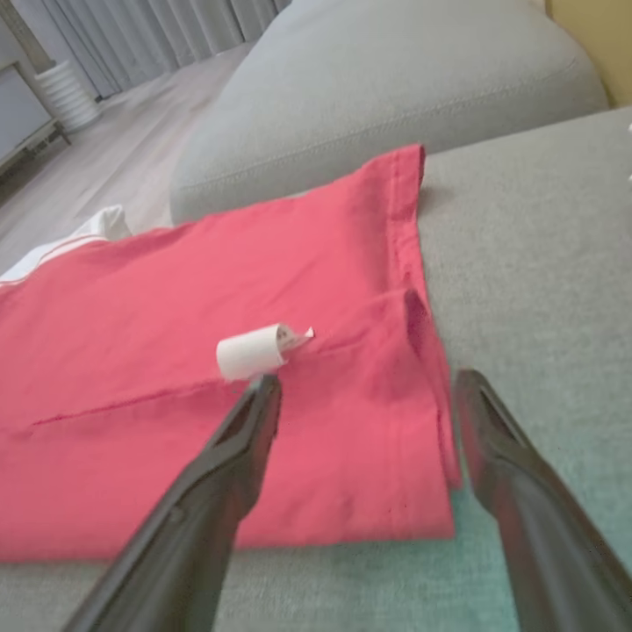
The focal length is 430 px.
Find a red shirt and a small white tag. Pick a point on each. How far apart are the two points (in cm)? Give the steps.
Red shirt: at (151, 352), depth ≈ 22.1 cm
Small white tag: at (253, 349), depth ≈ 15.3 cm
Gap in the image plane ≈ 7.0 cm
Depth gap = 22.1 − 15.3 = 6.8 cm
Straight-line distance = √(gap in the image plane² + depth gap²) = √(7.0² + 6.8²) = 9.8 cm
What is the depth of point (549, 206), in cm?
21.7
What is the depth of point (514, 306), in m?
0.177
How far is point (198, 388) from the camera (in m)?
0.180
